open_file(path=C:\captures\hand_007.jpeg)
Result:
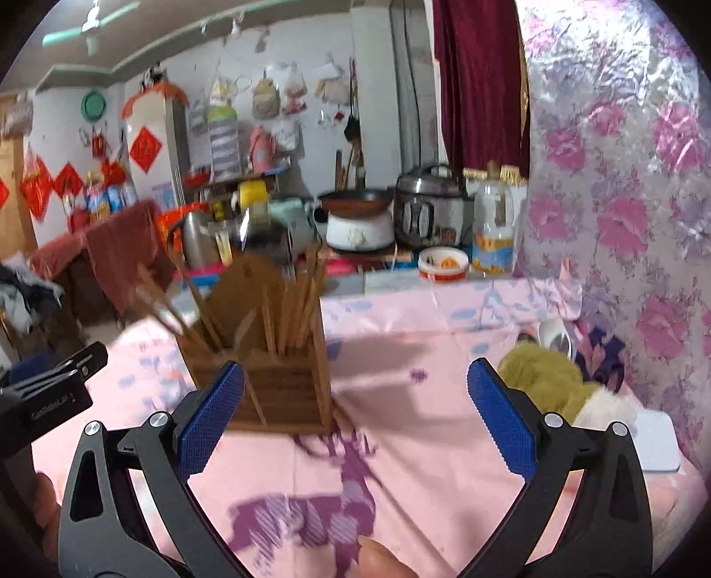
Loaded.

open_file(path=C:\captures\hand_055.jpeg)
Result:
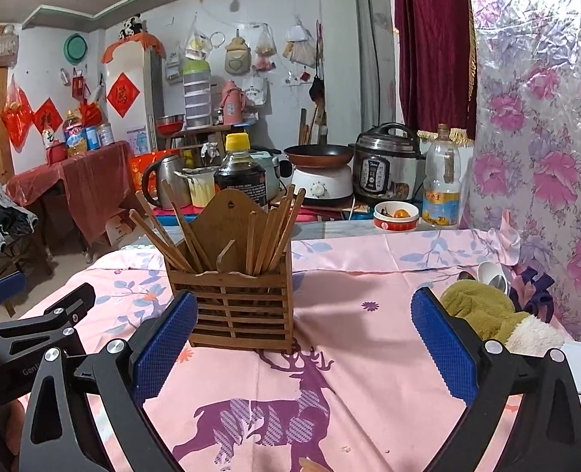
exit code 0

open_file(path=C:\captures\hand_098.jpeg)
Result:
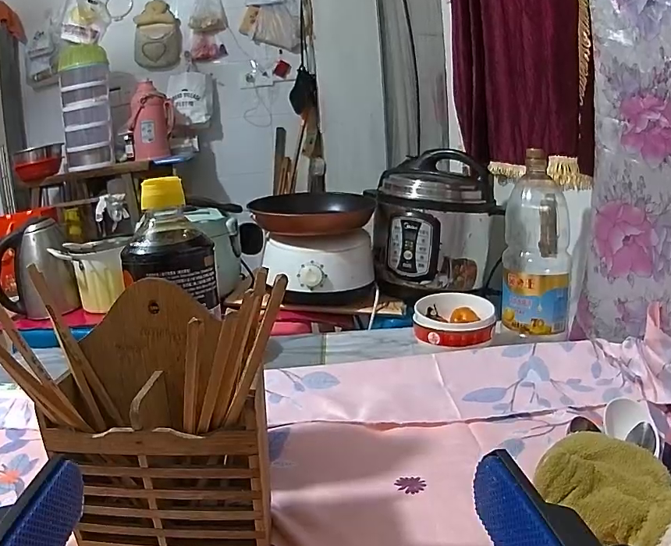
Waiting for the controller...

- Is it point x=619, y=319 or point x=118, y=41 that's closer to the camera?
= point x=619, y=319
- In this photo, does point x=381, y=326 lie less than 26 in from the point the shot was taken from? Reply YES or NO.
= NO.
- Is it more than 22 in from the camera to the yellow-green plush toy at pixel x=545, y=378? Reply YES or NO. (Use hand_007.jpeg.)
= NO.
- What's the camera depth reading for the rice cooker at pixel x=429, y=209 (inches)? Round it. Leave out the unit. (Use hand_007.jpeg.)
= 31
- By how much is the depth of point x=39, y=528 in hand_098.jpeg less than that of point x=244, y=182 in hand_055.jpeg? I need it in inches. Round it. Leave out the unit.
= 10
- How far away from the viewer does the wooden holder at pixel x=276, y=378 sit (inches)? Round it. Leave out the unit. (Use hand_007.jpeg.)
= 10
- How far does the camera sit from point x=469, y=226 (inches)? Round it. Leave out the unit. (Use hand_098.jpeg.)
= 35
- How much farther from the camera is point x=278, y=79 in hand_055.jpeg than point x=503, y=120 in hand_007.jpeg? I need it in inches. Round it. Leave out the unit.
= 63
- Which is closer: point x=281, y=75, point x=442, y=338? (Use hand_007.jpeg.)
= point x=442, y=338
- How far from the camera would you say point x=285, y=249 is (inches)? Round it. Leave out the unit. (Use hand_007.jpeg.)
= 12
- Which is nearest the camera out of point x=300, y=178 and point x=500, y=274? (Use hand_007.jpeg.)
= point x=500, y=274
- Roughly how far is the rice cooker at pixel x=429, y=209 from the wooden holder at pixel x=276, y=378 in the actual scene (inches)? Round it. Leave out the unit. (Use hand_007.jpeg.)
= 27
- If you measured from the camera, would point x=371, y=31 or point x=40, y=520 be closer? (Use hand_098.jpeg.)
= point x=40, y=520
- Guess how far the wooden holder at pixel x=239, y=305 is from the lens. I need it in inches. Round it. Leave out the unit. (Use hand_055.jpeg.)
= 12
